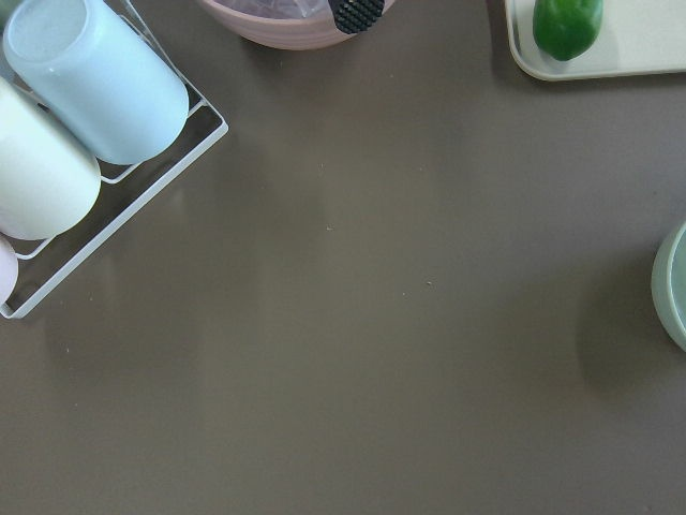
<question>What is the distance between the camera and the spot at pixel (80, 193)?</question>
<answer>Approximately 0.306 m.</answer>
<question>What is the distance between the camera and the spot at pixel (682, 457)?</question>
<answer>Approximately 0.377 m.</answer>
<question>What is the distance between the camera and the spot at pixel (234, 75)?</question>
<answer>Approximately 0.417 m.</answer>
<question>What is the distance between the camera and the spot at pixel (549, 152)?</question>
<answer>Approximately 0.407 m.</answer>
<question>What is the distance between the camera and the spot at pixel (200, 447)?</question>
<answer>Approximately 0.382 m.</answer>
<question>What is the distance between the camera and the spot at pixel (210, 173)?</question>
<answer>Approximately 0.407 m.</answer>
